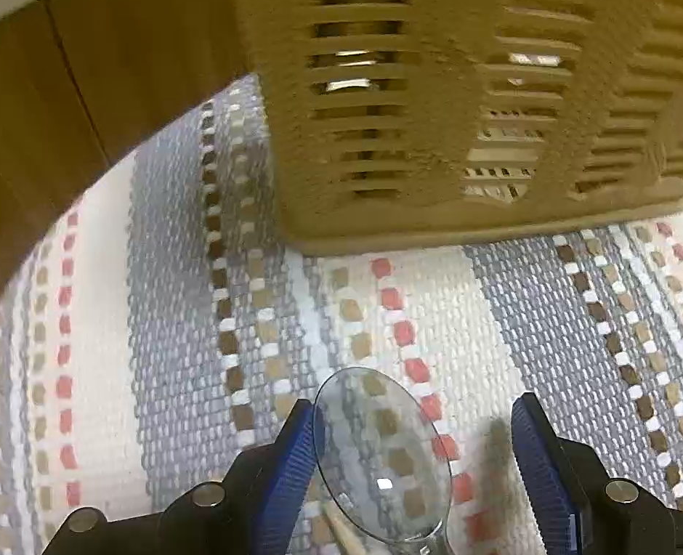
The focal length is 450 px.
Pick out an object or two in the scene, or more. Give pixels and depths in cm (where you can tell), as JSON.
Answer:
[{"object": "clear plastic spoon", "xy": [384, 455]}, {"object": "tan slotted utensil basket", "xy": [492, 34], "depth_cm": 8.0}, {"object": "striped mat", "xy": [166, 325], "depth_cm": 14.3}]

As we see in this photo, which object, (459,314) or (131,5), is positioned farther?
(131,5)

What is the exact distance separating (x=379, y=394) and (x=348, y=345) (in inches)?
0.71

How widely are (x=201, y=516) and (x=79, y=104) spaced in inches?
13.44

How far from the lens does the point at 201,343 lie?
13.9cm

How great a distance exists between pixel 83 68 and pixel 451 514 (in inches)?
14.00

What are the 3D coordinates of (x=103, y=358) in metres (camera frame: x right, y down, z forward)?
(-0.084, 0.026, 0.138)

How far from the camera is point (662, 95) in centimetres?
9.4

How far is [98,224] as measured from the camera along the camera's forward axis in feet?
0.55

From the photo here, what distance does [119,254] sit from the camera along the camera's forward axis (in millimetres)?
160

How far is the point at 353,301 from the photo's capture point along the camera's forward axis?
143 mm

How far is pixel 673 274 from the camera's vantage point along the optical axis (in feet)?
0.46

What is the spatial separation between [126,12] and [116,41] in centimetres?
2.4

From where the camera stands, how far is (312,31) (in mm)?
80

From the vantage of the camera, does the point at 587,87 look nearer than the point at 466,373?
Yes

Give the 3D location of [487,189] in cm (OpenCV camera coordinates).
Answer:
(4.4, -2.8, 13.1)

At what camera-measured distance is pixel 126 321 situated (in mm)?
145
